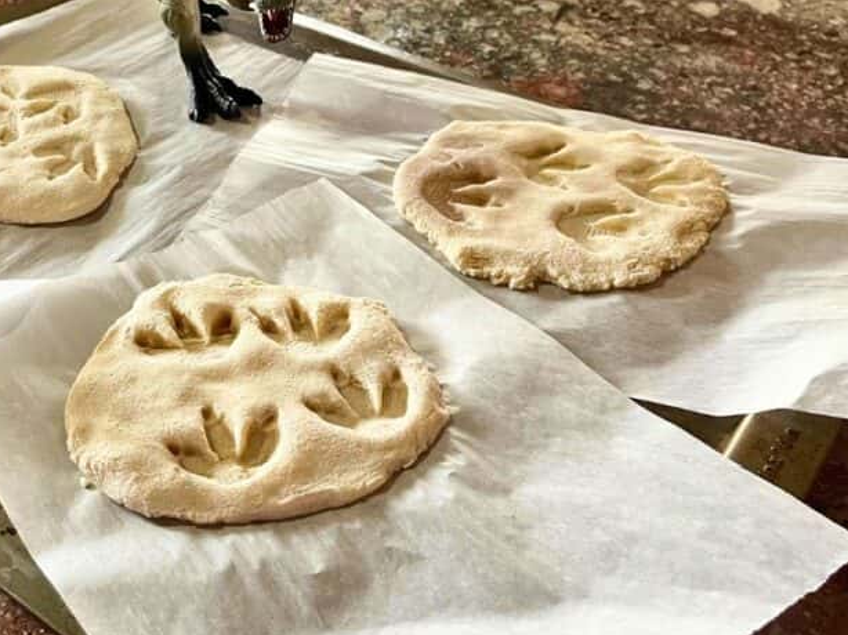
How long would the salt dough disc @ (249, 402) be if I held it up to a ruler? Roughly is fine. Answer: I'd put the salt dough disc @ (249, 402) at 149 millimetres.
Need depth of the salt dough disc @ (249, 402) from the camera. Roughly is fine. Answer: It's 579 millimetres away.
